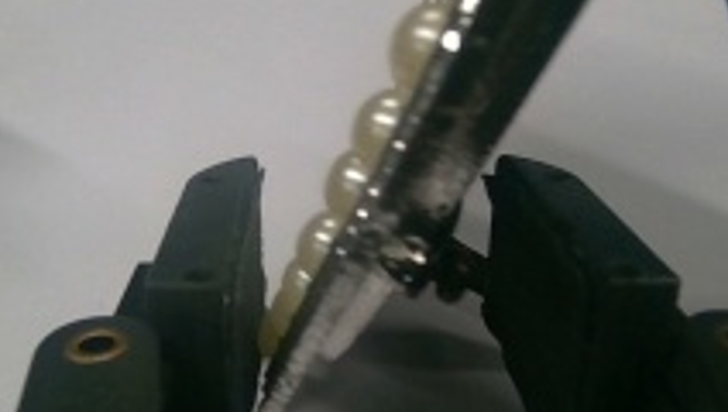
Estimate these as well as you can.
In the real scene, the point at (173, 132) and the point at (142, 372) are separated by 154 millimetres, point to point.
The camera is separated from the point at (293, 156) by 201 millimetres.
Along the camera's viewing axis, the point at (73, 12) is 259 millimetres out.
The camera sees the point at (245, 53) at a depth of 236 millimetres.
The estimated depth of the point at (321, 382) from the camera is 154 millimetres.
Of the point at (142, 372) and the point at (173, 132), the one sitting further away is the point at (173, 132).
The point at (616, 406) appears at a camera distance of 76 millimetres.
